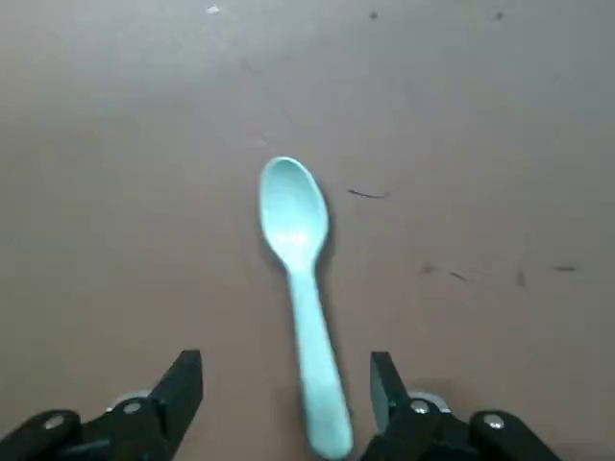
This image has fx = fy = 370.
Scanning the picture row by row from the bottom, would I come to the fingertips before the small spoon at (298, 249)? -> yes
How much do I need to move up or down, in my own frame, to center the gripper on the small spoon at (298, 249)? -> up 42 millimeters
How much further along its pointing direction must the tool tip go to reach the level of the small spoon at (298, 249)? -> 37 millimeters
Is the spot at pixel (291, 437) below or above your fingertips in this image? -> below
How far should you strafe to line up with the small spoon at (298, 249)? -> right 3 millimeters
